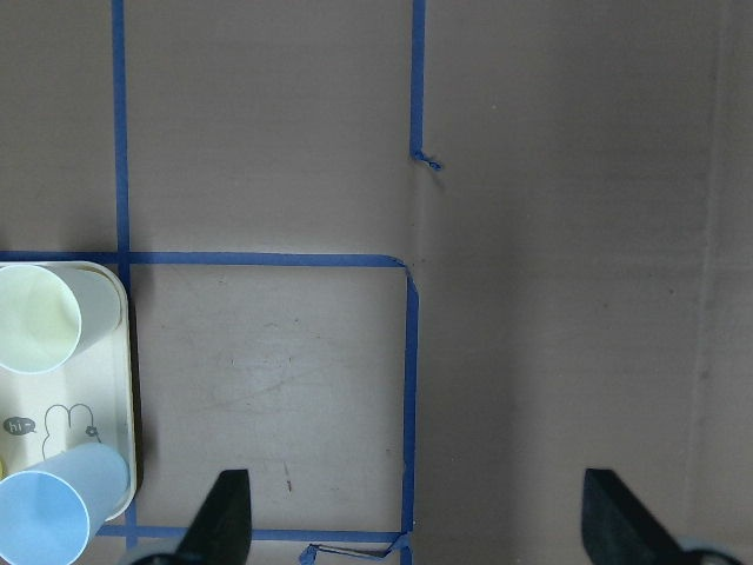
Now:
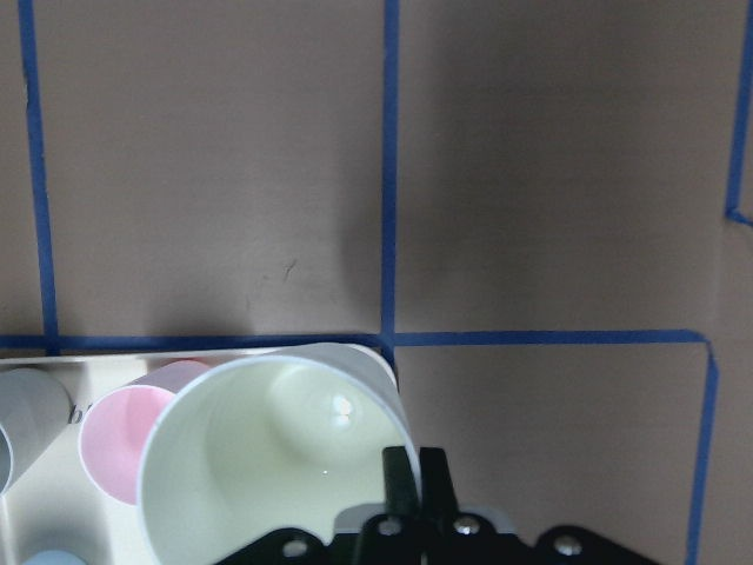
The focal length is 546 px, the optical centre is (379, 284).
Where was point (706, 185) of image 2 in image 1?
[392, 127]
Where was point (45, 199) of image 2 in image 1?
out of view
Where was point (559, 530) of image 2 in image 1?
on the gripper
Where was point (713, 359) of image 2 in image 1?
[412, 283]
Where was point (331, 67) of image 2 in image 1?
[70, 25]
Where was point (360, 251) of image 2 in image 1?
[97, 179]
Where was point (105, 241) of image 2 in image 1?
out of view
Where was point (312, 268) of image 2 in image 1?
[57, 194]
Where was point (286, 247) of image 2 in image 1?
[35, 175]
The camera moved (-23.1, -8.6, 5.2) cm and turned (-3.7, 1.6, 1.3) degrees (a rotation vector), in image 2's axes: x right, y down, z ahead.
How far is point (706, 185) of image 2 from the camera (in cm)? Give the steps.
Match in image 1: (392, 127)
Lens distortion: small
With the camera's turn undone = (392, 127) rotated by (3.7, -1.6, -1.3) degrees = (373, 88)
Parallax in x = 373 - 706 = -333 px
Pixels from centre = 373 - 379 = -6 px
Depth = (focal length × move right - pixels from centre × move ahead) / parallax = (546 × (-23.1) - (-6) × 5.2) / (-333) = (-12612.6 - (-31.2)) / (-333) = -12581.4 / (-333) = 37.8 cm
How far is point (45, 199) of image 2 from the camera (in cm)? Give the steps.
Match in image 1: out of view, so can't triangulate
Depth ≈ 37.0 cm
